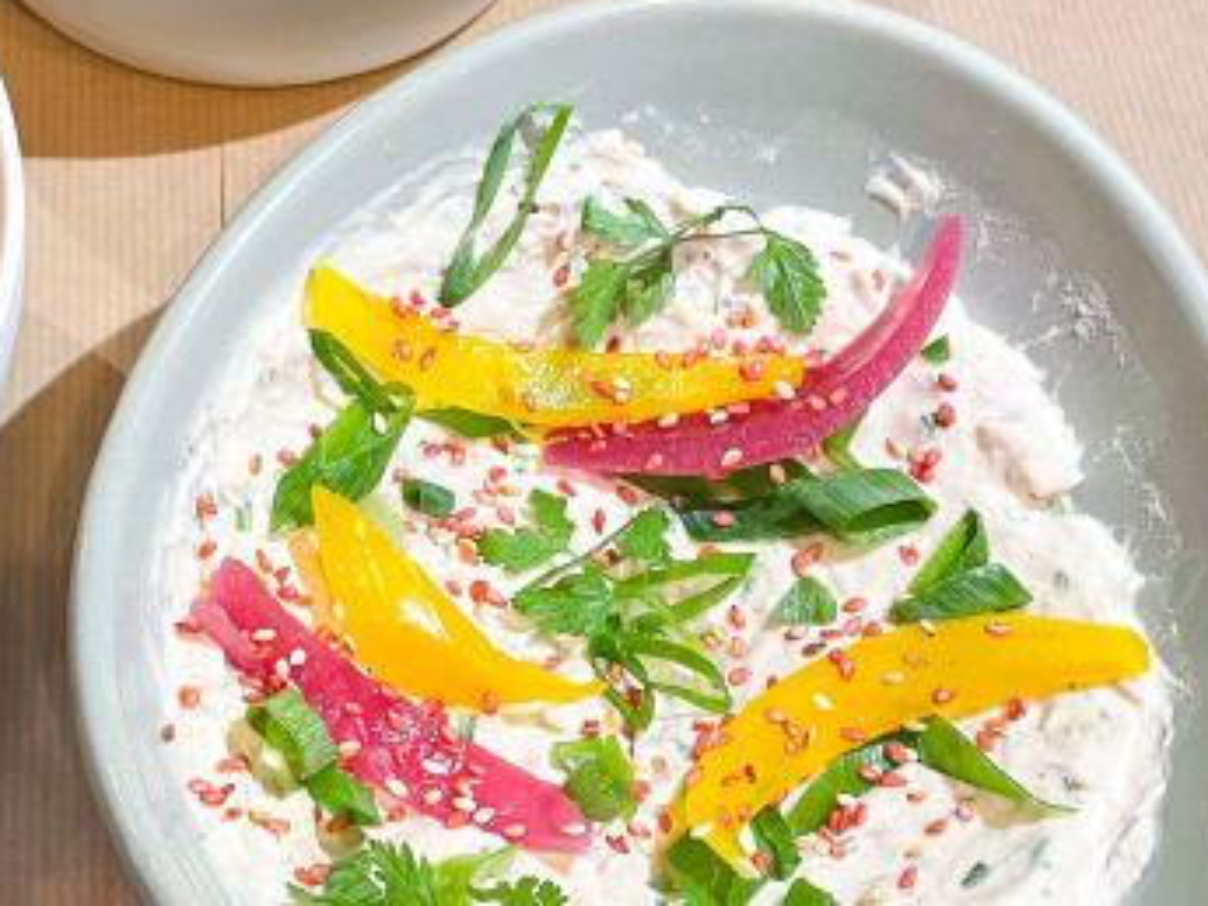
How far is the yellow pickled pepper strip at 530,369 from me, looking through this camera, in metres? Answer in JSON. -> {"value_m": 0.332}
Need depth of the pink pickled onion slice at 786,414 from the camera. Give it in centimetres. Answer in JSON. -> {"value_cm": 33.3}
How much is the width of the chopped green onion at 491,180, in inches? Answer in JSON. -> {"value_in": 0.3}
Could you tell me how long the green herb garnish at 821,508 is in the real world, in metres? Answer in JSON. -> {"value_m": 0.032}
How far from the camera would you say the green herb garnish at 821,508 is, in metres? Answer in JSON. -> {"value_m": 0.324}
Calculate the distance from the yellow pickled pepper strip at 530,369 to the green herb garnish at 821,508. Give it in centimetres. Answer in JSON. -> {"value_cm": 4.2}
